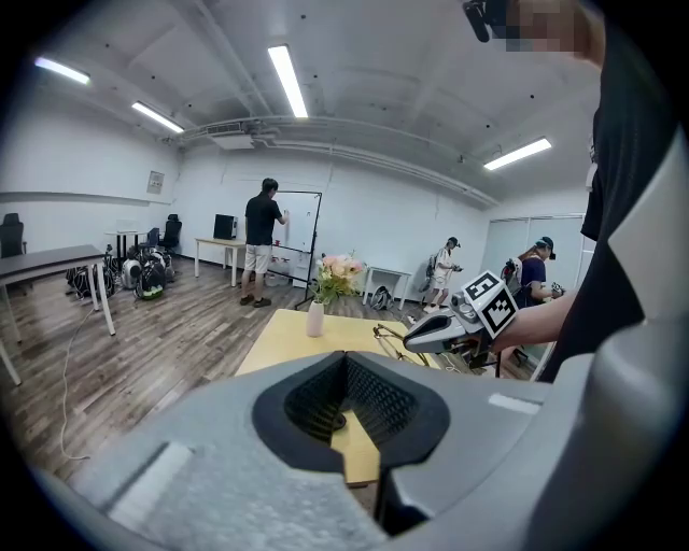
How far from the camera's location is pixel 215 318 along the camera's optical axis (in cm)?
160.5

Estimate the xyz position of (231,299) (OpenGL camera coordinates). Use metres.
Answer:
(-1.685, -0.404, -2.156)

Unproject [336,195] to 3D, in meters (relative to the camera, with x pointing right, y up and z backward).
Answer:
(-0.155, 1.670, -3.278)

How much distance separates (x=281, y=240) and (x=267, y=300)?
0.971 m

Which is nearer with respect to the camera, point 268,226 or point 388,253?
point 268,226

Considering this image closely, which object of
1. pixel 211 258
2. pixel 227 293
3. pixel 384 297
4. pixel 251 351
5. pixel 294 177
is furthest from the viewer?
pixel 211 258

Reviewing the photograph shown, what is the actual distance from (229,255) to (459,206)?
18.834 ft

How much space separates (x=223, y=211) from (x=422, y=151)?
187.98 inches

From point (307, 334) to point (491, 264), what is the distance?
14.302 feet

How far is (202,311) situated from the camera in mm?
1634

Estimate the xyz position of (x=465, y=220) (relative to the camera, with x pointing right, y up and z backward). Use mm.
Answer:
(3017, 1316, -3364)

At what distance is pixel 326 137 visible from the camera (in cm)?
285.6

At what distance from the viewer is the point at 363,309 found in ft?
9.357

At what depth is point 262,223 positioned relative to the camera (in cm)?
194.4

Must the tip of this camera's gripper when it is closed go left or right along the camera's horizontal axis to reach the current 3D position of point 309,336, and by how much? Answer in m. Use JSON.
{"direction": "left", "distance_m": 0.131}

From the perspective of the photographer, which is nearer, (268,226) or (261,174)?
(268,226)

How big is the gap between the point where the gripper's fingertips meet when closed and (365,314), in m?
2.621

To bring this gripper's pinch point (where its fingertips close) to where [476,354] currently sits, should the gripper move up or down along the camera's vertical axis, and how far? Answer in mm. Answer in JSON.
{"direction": "down", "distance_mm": 86}

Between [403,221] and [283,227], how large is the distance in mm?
2486

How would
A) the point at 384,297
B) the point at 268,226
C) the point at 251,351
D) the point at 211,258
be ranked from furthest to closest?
the point at 211,258 → the point at 384,297 → the point at 268,226 → the point at 251,351

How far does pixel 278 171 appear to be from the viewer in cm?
316.0

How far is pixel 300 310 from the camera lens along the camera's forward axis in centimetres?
230.1

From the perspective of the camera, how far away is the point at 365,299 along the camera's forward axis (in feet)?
10.142

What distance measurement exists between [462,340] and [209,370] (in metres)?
1.562

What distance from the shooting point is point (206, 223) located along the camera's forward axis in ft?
10.830

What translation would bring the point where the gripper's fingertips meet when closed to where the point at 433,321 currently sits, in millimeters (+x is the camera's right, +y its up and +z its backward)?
(165, -40, -174)

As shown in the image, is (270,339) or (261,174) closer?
(270,339)
